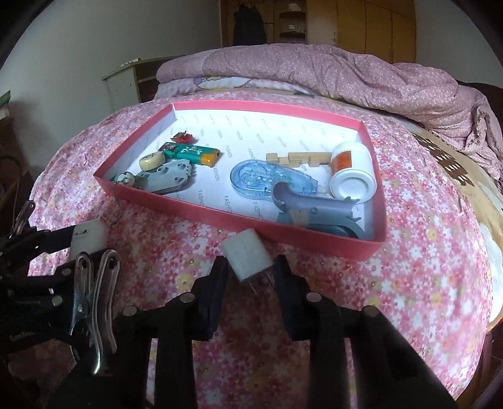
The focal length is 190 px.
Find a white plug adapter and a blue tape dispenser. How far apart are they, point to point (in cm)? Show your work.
White plug adapter: pixel (247, 258), depth ≈ 11.4 cm
Blue tape dispenser: pixel (267, 179), depth ≈ 16.3 cm
Gap across the image ≈ 5.8 cm
Depth gap = 16.3 - 11.4 = 4.9 cm
Straight-line distance = √(gap across the image² + depth gap²) = √(5.8² + 4.9²) = 7.6 cm
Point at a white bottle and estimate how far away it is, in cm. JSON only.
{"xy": [352, 175], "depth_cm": 13.2}
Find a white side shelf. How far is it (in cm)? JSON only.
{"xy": [126, 82], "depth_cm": 95.0}
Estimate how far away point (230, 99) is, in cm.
41.0
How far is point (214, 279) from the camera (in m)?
0.095
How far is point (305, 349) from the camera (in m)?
0.096
